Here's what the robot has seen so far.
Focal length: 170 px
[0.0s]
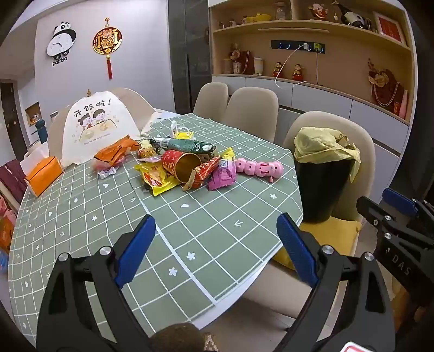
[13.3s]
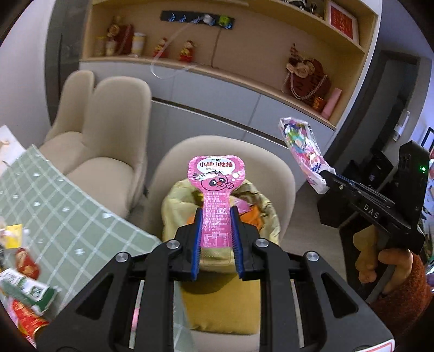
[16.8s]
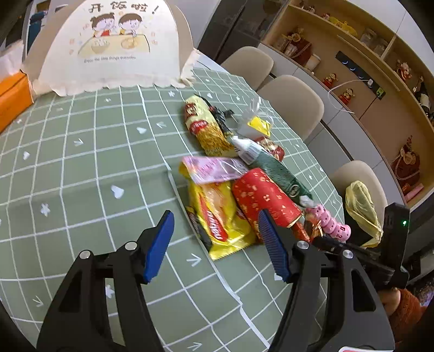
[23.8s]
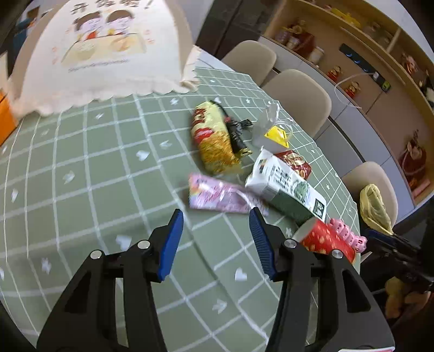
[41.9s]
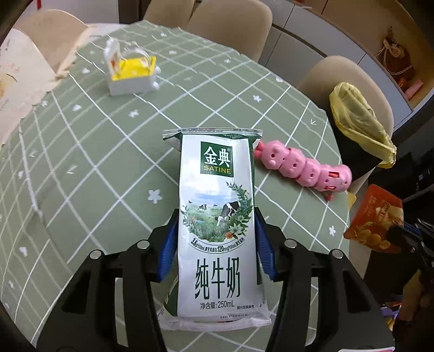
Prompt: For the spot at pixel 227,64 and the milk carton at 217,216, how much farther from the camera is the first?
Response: 6.0 inches

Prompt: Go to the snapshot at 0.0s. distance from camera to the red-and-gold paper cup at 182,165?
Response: 13.7 inches

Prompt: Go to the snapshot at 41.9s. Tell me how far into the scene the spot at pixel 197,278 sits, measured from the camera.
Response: 3.3 inches

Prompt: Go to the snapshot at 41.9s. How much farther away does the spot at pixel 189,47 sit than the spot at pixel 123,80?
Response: 3.8 inches

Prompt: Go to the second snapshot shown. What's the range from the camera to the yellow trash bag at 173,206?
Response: 11.1 inches

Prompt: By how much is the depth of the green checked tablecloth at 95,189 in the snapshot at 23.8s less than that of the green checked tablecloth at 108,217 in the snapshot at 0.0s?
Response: 5.4 inches

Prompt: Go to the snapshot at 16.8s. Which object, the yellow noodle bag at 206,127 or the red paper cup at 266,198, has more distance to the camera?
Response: the yellow noodle bag

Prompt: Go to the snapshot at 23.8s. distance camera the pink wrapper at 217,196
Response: 7.3 inches

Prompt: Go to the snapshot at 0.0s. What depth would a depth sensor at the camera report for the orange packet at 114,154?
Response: 15.9 inches

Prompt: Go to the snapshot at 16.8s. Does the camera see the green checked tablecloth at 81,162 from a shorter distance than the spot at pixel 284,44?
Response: yes

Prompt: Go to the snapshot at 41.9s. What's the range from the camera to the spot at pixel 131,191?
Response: 5.6 inches

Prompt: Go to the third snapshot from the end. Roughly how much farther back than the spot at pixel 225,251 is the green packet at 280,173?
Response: 2.2 inches

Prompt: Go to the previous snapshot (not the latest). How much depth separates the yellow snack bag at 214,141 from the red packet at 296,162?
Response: 2.3 inches

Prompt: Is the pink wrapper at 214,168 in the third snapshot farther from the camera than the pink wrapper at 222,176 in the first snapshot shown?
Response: no

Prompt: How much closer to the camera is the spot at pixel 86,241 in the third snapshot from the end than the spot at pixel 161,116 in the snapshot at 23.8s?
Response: 4.9 inches

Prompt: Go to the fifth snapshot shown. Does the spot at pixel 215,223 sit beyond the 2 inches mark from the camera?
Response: yes

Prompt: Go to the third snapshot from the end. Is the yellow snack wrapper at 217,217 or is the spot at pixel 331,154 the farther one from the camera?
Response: the spot at pixel 331,154

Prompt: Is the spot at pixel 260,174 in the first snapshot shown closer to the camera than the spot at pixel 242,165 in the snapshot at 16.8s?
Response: no

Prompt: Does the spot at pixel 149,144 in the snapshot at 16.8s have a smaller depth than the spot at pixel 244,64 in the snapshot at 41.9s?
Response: yes

